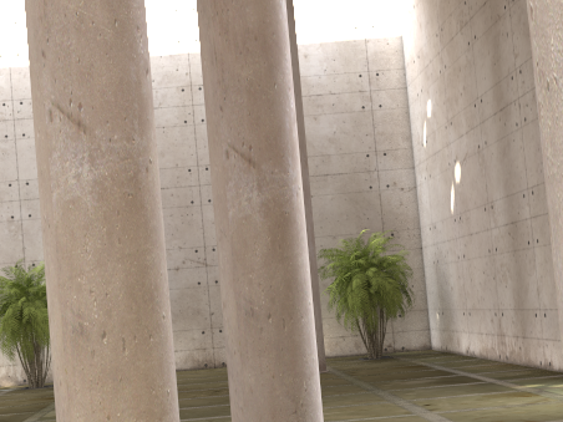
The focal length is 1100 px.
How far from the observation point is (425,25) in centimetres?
2654

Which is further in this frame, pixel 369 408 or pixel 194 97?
pixel 194 97

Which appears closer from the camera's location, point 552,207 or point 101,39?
point 552,207

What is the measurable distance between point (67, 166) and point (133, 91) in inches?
25.4

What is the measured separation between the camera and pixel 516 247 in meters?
20.5

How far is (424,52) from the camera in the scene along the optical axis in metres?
26.9

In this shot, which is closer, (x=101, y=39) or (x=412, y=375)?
(x=101, y=39)

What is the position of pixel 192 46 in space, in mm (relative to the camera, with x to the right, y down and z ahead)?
(-2338, -4295, 28965)

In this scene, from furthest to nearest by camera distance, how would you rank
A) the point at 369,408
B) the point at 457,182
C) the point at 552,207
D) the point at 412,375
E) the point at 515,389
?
the point at 457,182
the point at 412,375
the point at 515,389
the point at 369,408
the point at 552,207

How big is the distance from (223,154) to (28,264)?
64.5 feet

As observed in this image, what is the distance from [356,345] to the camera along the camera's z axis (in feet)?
93.7

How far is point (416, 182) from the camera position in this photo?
28983 millimetres

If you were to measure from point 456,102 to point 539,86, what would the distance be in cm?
2104

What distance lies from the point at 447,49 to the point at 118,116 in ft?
60.4

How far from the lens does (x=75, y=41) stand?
6.94 meters

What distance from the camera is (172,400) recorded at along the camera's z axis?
702 cm

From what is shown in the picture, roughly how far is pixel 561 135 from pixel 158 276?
13.7ft

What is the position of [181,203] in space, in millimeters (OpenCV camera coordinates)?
(-2605, -191, 28569)

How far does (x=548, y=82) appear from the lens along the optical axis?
3.31 meters

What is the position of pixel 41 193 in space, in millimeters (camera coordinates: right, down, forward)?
(-1546, -113, 7059)

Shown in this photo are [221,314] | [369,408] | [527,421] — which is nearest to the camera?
[527,421]

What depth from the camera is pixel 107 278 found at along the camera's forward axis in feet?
22.4

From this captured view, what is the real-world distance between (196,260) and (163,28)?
6.16 meters
